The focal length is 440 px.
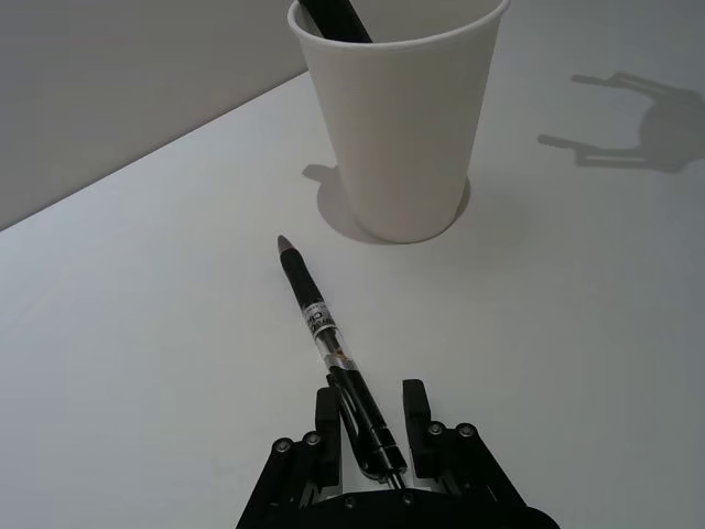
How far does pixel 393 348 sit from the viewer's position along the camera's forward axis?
0.207 metres

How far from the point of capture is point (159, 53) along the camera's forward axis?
29.2 centimetres

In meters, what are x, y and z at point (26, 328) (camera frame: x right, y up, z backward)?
(-0.174, -0.038, -0.228)

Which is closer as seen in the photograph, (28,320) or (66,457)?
(66,457)

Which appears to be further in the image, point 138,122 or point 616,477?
point 138,122

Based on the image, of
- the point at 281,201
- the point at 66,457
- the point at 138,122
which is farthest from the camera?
the point at 138,122

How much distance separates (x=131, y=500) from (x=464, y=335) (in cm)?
15.8

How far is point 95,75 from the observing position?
0.272 meters

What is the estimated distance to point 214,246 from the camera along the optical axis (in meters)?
0.257

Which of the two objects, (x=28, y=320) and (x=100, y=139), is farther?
(x=100, y=139)

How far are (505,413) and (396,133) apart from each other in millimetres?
126

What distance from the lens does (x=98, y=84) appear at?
27.6 centimetres

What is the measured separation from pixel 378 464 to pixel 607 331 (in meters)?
0.124

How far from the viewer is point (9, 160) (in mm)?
262

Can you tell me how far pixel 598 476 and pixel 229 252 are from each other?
0.208 m

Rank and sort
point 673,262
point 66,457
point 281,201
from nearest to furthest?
point 66,457 → point 673,262 → point 281,201

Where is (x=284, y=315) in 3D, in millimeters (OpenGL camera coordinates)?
(-36, -30, -224)

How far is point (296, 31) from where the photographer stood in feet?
0.528

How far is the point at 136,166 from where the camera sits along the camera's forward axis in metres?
0.311

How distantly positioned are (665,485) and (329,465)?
0.126 m

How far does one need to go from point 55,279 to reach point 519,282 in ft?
0.853

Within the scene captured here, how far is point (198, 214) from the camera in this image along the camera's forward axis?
27.6cm

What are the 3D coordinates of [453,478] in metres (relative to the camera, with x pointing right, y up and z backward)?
(0.032, -0.072, -0.140)
